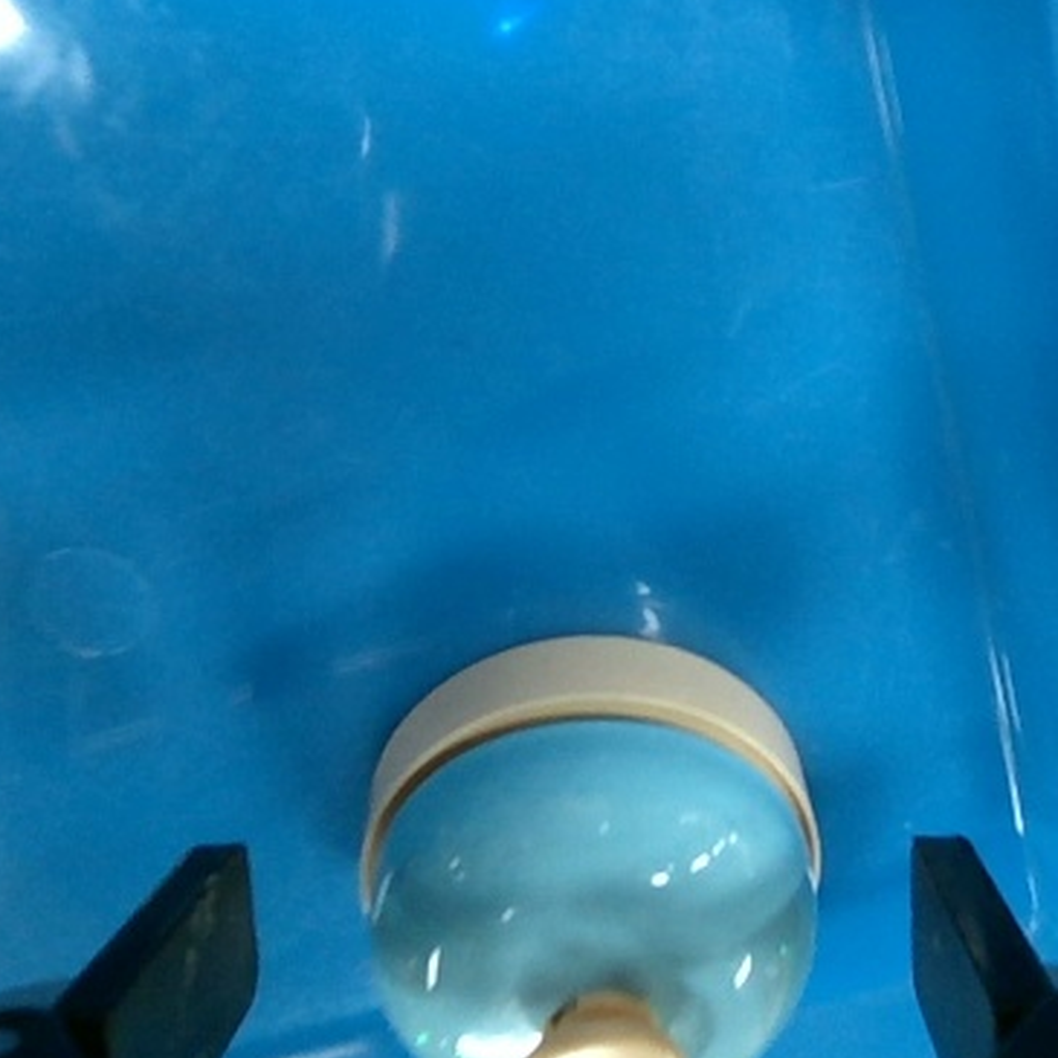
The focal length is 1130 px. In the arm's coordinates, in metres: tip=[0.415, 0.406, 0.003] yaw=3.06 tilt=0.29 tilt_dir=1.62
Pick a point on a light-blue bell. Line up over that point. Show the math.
Light-blue bell: pixel (592, 900)
Where the gripper would land: (581, 862)
Gap right in the image ≈ 0.002 m
Gap up in the image ≈ 0.019 m, after correcting for the viewing angle (in raw pixels, the point is below the landing spot)
Image right, in the arm's axes = (cos(yaw), sin(yaw)) = (cos(3.06), sin(3.06)) = (-0.997, 0.082)
Image up, in the arm's axes = (-sin(yaw), cos(yaw)) = (-0.082, -0.997)
Move = gap right × image right + gap up × image up = 0.002 × (-0.997, 0.082) + 0.019 × (-0.082, -0.997) = (-0.004, -0.019) m
Target = tip + move = (0.415, 0.406) + (-0.004, -0.019) = (0.411, 0.387) m
Distance to move = √((-0.004)² + (-0.019)²) = 0.019 m
Lined up before moving (within 0.02 m)? 0.019 < 0.02, so yes
